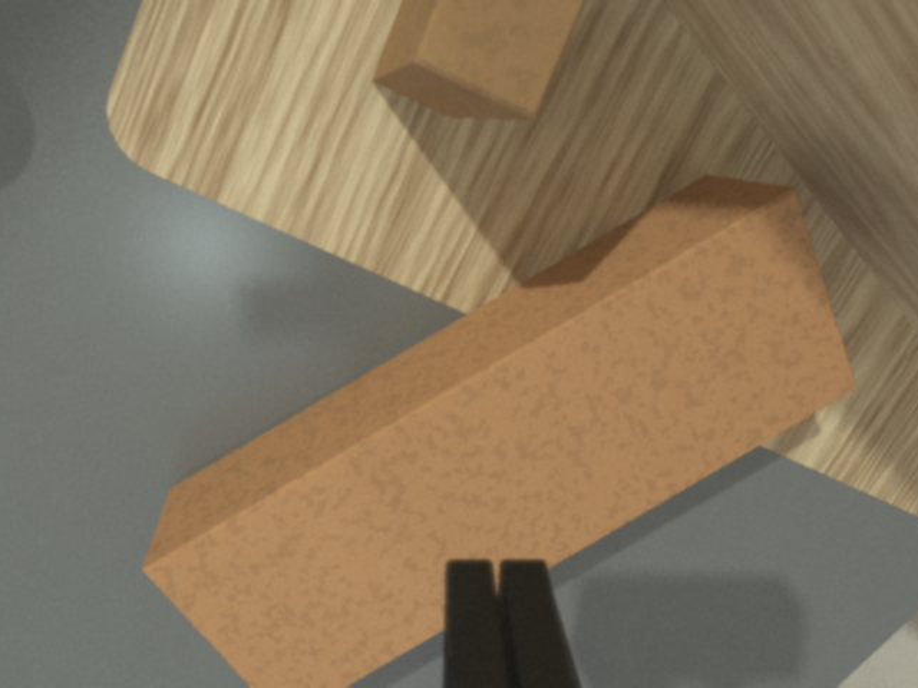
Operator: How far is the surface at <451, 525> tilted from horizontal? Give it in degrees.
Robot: 0 deg.
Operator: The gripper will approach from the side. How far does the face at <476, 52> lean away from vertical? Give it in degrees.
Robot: 90 deg.
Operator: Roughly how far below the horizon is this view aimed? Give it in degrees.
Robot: 67 deg.
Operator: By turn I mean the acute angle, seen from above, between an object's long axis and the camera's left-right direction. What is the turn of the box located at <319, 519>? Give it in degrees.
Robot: 28 deg.
